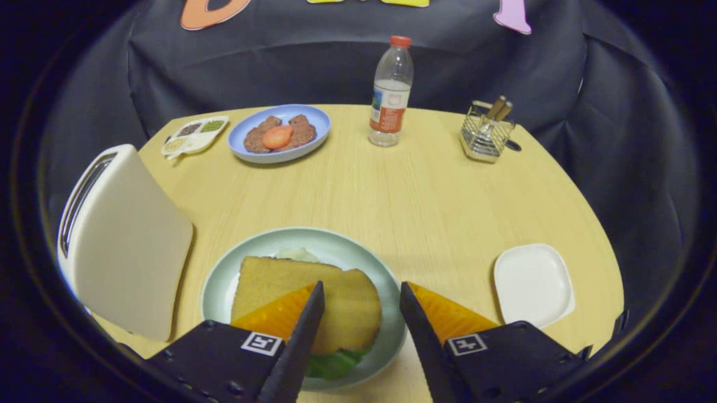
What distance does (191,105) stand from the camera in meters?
0.539

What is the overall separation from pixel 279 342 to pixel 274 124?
0.463 metres

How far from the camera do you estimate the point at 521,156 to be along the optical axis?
0.423m

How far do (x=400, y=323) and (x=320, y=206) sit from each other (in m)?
0.197

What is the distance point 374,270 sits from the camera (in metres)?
0.208

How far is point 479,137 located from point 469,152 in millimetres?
41

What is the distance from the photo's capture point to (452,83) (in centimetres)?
58.0

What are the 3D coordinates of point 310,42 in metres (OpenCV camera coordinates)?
(-0.147, -0.525, 0.467)

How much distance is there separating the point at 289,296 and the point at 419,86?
0.722m

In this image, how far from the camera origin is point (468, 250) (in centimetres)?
24.9

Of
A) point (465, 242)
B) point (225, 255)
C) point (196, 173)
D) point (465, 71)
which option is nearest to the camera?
point (225, 255)

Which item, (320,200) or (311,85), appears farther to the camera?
(311,85)

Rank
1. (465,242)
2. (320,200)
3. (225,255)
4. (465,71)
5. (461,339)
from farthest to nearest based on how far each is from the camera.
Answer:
(465,71)
(320,200)
(465,242)
(225,255)
(461,339)

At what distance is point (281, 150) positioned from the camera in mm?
365

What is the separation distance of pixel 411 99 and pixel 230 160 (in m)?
0.579

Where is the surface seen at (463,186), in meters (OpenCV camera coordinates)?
(0.175, -0.027, 0.338)

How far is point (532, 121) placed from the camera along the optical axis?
25.36 inches

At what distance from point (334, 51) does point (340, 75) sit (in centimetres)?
9.5

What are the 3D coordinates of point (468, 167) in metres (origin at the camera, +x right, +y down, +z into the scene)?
(0.206, -0.071, 0.377)

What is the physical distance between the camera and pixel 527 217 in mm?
286

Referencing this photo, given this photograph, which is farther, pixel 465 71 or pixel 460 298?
pixel 465 71

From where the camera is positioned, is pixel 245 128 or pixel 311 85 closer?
pixel 245 128

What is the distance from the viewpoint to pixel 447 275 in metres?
0.225
